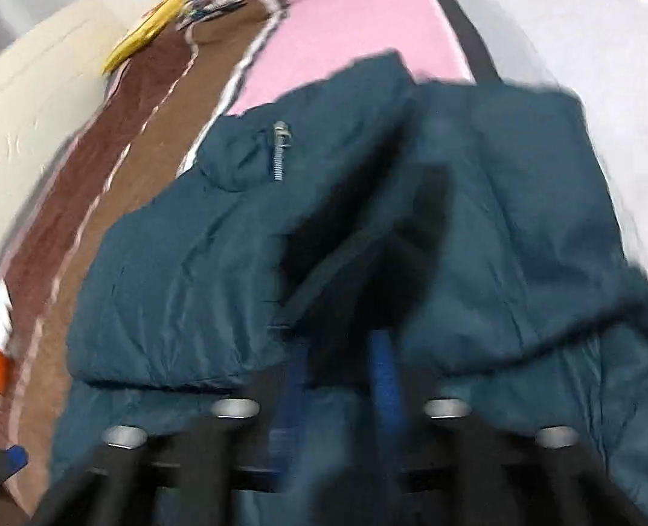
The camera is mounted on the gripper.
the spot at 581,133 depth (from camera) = 17.4 centimeters.
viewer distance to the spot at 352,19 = 53.1 centimeters.
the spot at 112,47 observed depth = 124.9 centimeters.
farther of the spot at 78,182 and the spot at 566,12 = The spot at 78,182.
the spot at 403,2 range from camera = 49.2 centimeters.
